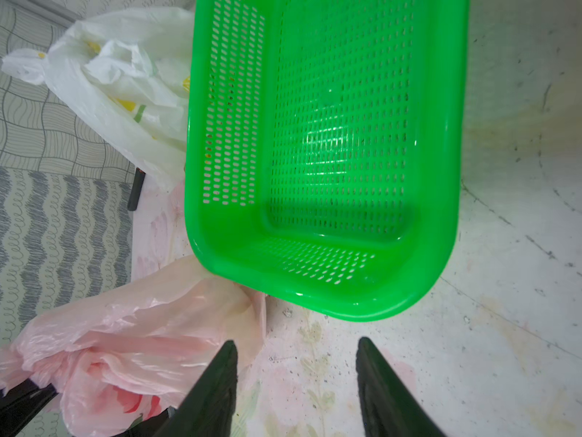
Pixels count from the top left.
(1) Of the point at (491, 263) and the point at (144, 27), which sits deeper in the scene? Reply in plain English.
Solution: The point at (144, 27) sits farther back.
(2) Seen from the camera, which is farther off, the point at (42, 110) or the point at (340, 191)? Reply in plain English.
Solution: The point at (42, 110) sits farther back.
(3) Distance of the point at (200, 26) from camera < 110 millimeters?
Solution: nope
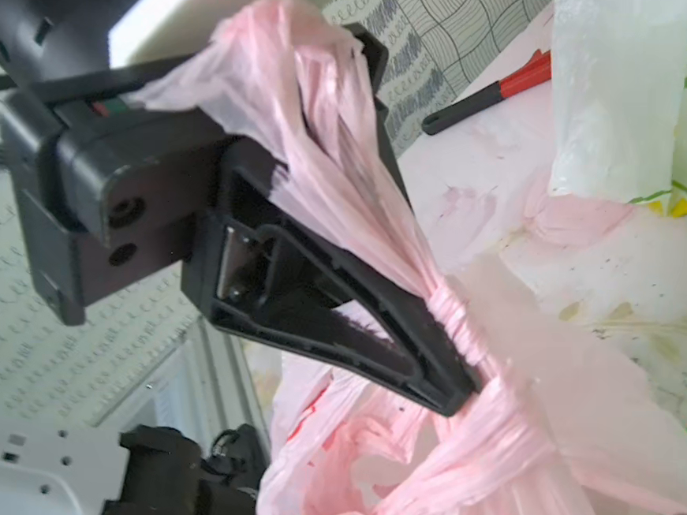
(4) Of the point at (151, 20) and the point at (95, 436), which sits deeper in the scene? Reply in plain English.
Solution: The point at (95, 436) sits farther back.
(5) Seen from the camera, which is farther off, the point at (671, 329) or the point at (682, 55)? Reply in plain English.
Solution: The point at (671, 329) sits farther back.
(6) Distance of the point at (122, 338) from camera < 400 millimeters?
Solution: nope
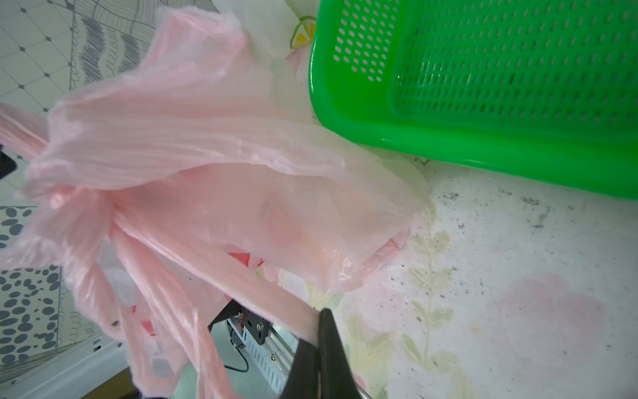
(7) Of the point at (52, 96) and the point at (496, 30), which sits deeper in the scene? Reply in plain English.
Solution: The point at (52, 96) sits farther back.
(8) Seen from the camera, which is farther off, the point at (105, 74) or the point at (364, 309)? Reply in plain English.
Solution: The point at (105, 74) sits farther back.
(9) Distance of the point at (385, 76) from camera < 100 millimeters?
Solution: nope
